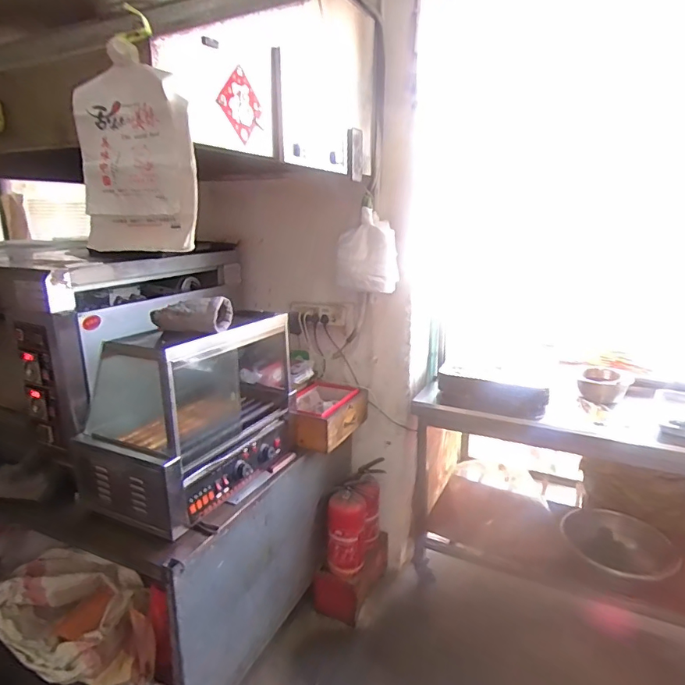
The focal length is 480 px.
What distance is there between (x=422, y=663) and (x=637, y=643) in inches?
34.43

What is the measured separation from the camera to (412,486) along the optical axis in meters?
2.001

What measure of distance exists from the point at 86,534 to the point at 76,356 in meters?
0.486

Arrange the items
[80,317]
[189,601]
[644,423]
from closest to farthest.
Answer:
[189,601] < [80,317] < [644,423]

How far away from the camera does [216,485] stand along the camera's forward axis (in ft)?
4.182

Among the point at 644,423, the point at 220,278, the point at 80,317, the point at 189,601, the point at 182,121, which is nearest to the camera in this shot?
the point at 182,121

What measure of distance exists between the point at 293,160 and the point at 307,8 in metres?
0.397

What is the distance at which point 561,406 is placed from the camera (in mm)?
1769

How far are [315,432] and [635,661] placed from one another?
145.8 cm

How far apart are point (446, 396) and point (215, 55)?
1401 millimetres

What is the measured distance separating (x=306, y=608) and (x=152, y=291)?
1.369 meters

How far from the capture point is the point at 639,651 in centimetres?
179.2

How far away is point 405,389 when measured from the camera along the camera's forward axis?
6.127 feet

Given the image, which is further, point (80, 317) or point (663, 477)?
point (663, 477)

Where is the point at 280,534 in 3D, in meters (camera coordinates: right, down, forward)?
(-0.193, 0.597, 1.492)

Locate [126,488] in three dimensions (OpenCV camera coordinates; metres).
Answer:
(-0.561, 0.380, 1.245)

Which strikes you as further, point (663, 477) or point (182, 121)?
point (663, 477)

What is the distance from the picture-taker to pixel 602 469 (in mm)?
2004

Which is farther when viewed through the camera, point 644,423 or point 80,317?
point 644,423

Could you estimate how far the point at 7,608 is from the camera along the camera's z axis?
1461 millimetres

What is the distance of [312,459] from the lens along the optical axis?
1.662m

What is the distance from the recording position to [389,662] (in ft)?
5.280

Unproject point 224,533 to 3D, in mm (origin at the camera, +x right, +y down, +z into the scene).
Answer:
(-310, 501, 1258)
